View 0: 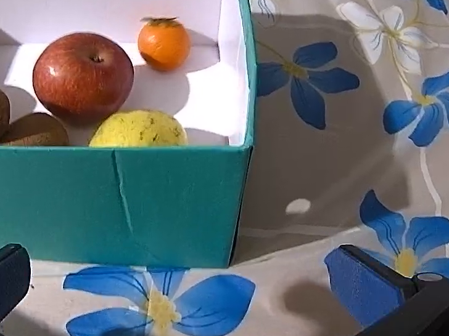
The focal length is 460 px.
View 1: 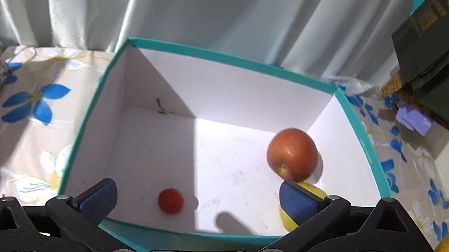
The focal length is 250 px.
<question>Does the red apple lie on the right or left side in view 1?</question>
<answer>right</answer>
